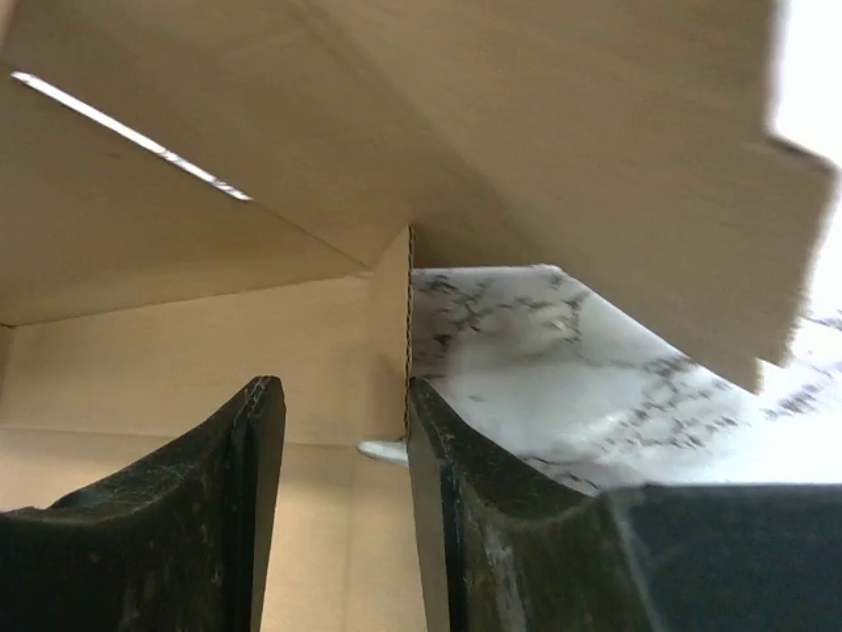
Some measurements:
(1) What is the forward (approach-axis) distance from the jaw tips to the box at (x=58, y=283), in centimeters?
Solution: Measured along the approach axis, the fingertips are short of the box at (x=58, y=283) by 8.7 centimeters.
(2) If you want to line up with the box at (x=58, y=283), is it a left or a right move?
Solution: For alignment with the box at (x=58, y=283), the direction of travel is left.
